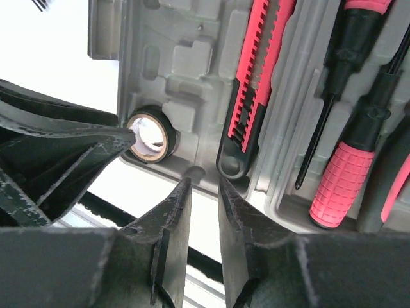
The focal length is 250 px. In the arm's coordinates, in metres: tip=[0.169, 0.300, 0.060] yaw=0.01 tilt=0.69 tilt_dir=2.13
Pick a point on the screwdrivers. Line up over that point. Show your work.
Screwdrivers: pixel (339, 186)
Where the gripper would land: (222, 163)
Gap right in the image ≈ 0.075 m
Gap up in the image ≈ -0.002 m
Image right, in the arm's axes = (cos(yaw), sin(yaw)) = (cos(0.01), sin(0.01)) = (1.000, 0.010)
Image up, in the arm's axes = (-sin(yaw), cos(yaw)) = (-0.010, 1.000)
Move = gap right × image right + gap up × image up = 0.075 × (1.000, 0.010) + (-0.002) × (-0.010, 1.000) = (0.075, -0.001) m
Goal = tip + move = (0.169, 0.300) + (0.075, -0.001) = (0.244, 0.299) m
Distance to move = √(0.075² + (-0.001)²) = 0.075 m
Lined up before the move (within 0.02 m)? 0.075 ≥ 0.02, so no
